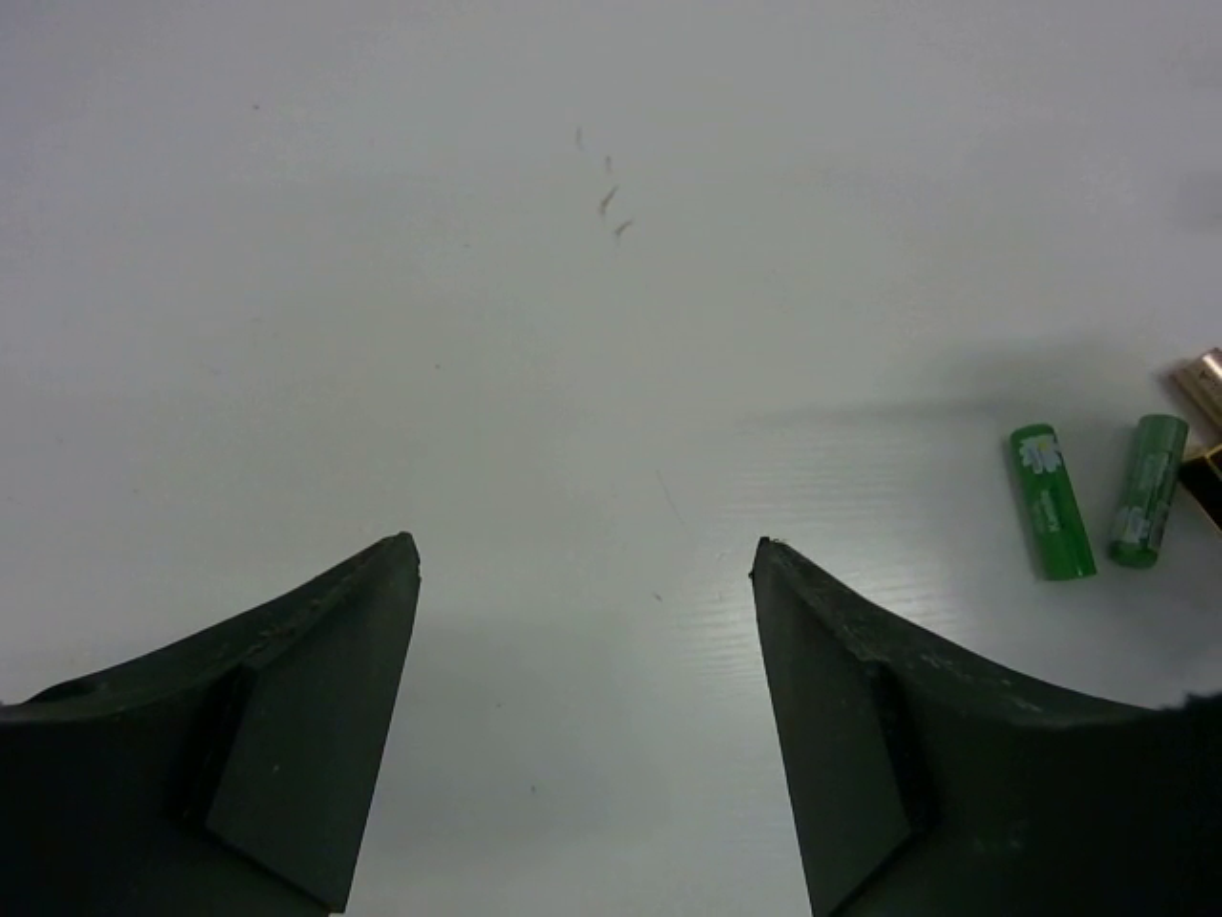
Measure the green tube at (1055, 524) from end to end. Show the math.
True size ≈ 6.7 cm
Edge pixels: (1028, 427), (1071, 578)
Apparent size = √((1071 − 1028)² + (578 − 427)²) = 157 px
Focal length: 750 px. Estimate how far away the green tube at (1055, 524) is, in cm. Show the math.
Distance from the camera = focal length × true size / apparent size = 750 × 6.7 / 157 = 32.0 cm
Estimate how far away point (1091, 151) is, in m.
0.38
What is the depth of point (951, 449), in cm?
34.0
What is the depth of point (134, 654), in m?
0.32
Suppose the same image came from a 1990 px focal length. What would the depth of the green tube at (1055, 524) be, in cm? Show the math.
Distance from the camera = focal length × true size / apparent size = 1990 × 6.7 / 157 = 84.9 cm
